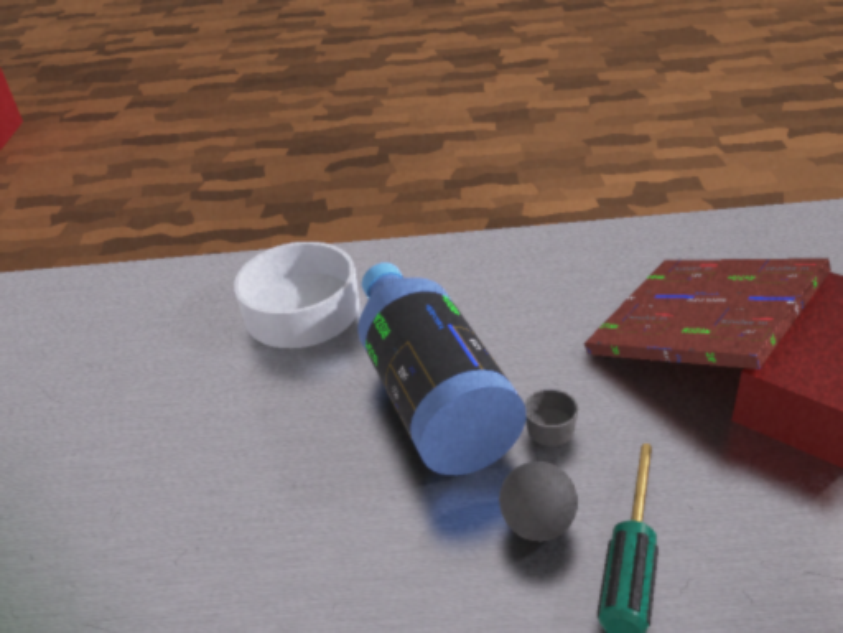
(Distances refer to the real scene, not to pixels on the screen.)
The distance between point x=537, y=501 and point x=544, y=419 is 0.098 m.
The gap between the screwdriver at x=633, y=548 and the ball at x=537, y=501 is 0.020 m.
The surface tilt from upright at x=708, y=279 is 68°.
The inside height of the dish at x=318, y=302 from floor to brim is 0.028 m.
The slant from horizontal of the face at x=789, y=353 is 0°.
